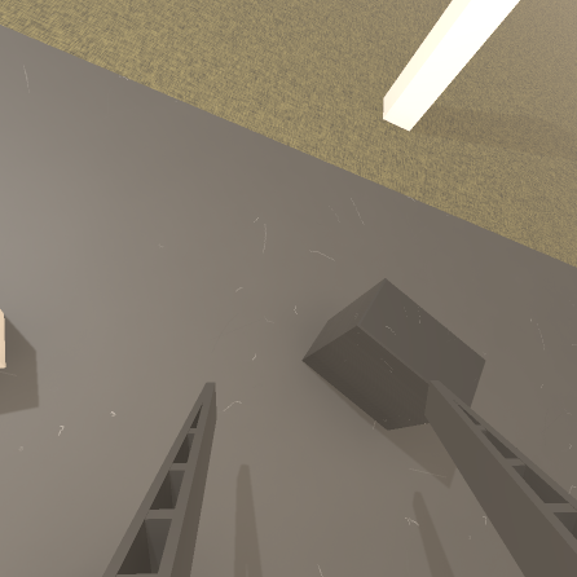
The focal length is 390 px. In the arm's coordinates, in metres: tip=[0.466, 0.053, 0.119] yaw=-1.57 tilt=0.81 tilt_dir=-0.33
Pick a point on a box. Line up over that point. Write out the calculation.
Box: pixel (392, 357)
Where the gripper would land if lowered straight down: (268, 419)
Offset right in the picture ≈ 0.039 m
Offset up in the picture ≈ 0.021 m
Picture right, in the arm's axes = (cos(yaw), sin(yaw)) = (cos(-1.57), sin(-1.57)) = (0.001, -1.000)
Picture up, in the arm's axes = (-sin(yaw), cos(yaw)) = (1.000, 0.001)
Move = offset right * picture right + offset up * picture up = 0.039 * (0.001, -1.000) + 0.021 * (1.000, 0.001) = (0.021, -0.039) m
New position = tip + move = (0.466, 0.053) + (0.021, -0.039) = (0.487, 0.014) m
Distance to move = sqrt(0.021^2 + (-0.039)^2) = 0.044 m
Lined up to begin with (within 0.02 m)? 0.044 >= 0.02, so no
